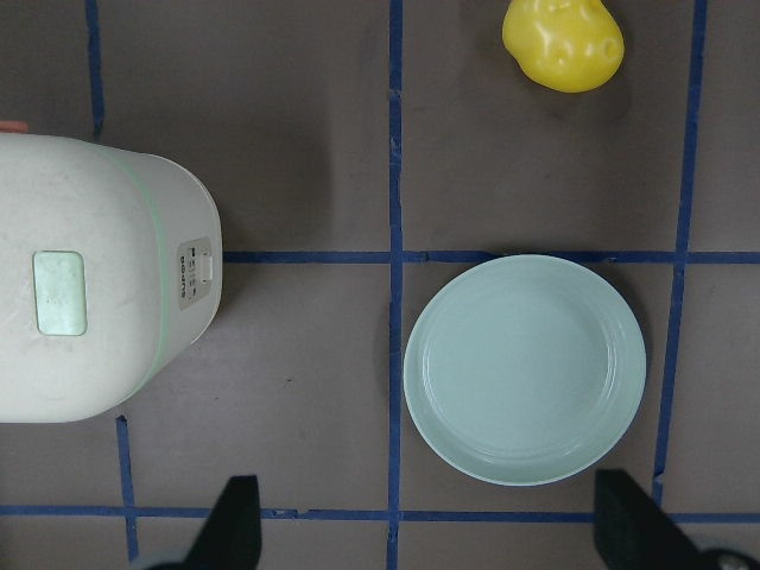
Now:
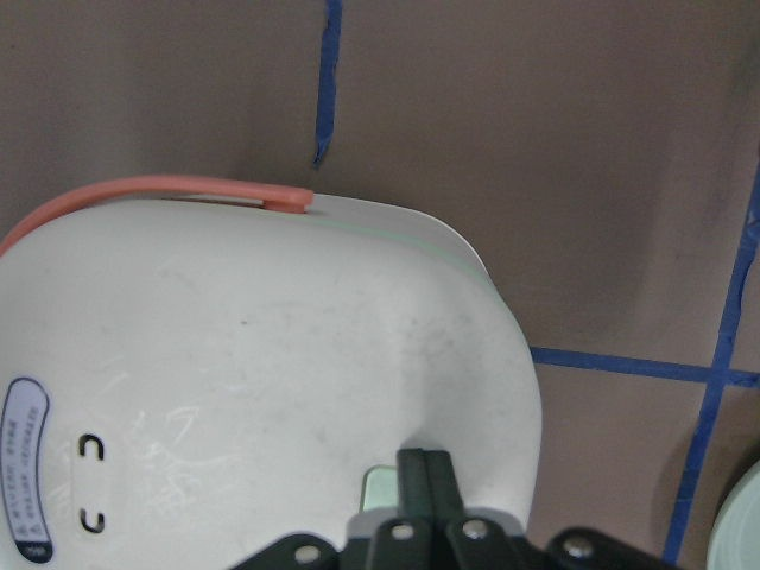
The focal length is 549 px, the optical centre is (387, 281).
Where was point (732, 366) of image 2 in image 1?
[404, 248]
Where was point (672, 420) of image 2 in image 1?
[373, 294]
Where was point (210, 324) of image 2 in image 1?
out of view
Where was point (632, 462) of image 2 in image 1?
[352, 329]
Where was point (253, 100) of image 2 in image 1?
[46, 97]
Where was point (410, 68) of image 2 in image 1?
[150, 64]
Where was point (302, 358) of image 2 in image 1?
out of view
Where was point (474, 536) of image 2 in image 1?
on the gripper
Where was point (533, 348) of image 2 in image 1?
[268, 253]
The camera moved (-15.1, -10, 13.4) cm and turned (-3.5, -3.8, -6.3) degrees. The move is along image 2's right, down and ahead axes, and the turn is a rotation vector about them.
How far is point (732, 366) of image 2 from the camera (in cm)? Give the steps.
Match in image 1: (404, 248)
Lens distortion: small
Corrected for the turn = (404, 248) rotated by (3.5, 3.8, 6.3) degrees = (446, 218)
Disparity in x = 446 - 732 = -286 px
Pixels from centre = 446 - 387 = 59 px
Depth = (focal length * move right - pixels from centre * move ahead) / disparity = (549 * (-15.1) - 59 * 13.4) / (-286) = (-8289.9 - 790.6) / (-286) = -9080.5 / (-286) = 31.8 cm
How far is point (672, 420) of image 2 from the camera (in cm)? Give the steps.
Match in image 1: (373, 294)
Lens distortion: small
Corrected for the turn = (373, 294) rotated by (3.5, 3.8, 6.3) degrees = (410, 261)
Disparity in x = 410 - 672 = -262 px
Pixels from centre = 410 - 387 = 23 px
Depth = (focal length * move right - pixels from centre * move ahead) / disparity = (549 * (-15.1) - 23 * 13.4) / (-262) = (-8289.9 - 308.2) / (-262) = -8598.1 / (-262) = 32.8 cm
